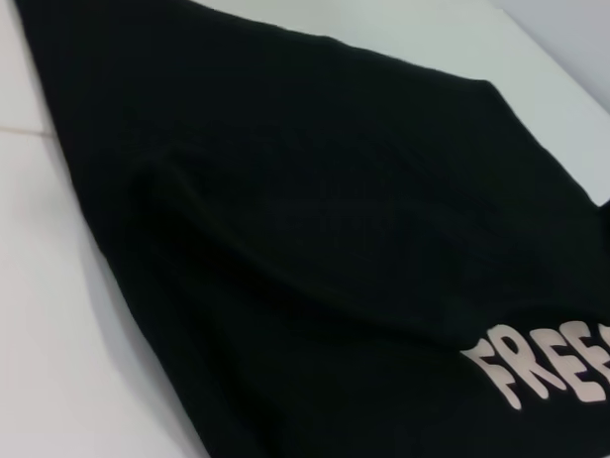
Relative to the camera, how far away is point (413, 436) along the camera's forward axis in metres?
0.280

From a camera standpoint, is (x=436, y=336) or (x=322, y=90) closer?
(x=436, y=336)

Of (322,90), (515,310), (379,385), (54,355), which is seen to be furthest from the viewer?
(322,90)

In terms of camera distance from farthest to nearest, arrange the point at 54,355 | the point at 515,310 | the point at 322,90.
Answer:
the point at 322,90
the point at 515,310
the point at 54,355

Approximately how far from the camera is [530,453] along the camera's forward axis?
310mm

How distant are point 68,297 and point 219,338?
65 millimetres

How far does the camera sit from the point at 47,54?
0.352m

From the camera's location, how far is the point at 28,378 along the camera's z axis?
0.215 m

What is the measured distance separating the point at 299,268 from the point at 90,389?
13.2 cm

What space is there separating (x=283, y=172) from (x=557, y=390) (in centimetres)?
20.9

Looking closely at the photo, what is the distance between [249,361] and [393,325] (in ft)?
0.308

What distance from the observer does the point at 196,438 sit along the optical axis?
0.759ft

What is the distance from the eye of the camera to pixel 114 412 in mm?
221

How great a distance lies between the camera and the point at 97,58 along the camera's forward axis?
0.374m

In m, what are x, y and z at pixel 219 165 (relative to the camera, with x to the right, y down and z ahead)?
(-0.051, -0.038, 0.359)

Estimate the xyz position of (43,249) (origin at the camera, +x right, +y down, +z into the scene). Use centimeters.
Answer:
(-11.1, 0.9, 25.7)

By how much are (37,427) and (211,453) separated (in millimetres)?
63

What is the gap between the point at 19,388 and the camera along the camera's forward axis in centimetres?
21.1

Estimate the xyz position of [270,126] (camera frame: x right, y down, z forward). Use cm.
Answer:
(-2.4, -7.1, 41.8)

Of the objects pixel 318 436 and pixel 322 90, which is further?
pixel 322 90

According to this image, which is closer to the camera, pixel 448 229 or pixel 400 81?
pixel 448 229

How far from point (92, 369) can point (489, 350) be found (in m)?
0.225

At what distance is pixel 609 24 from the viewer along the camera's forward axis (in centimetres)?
92.8
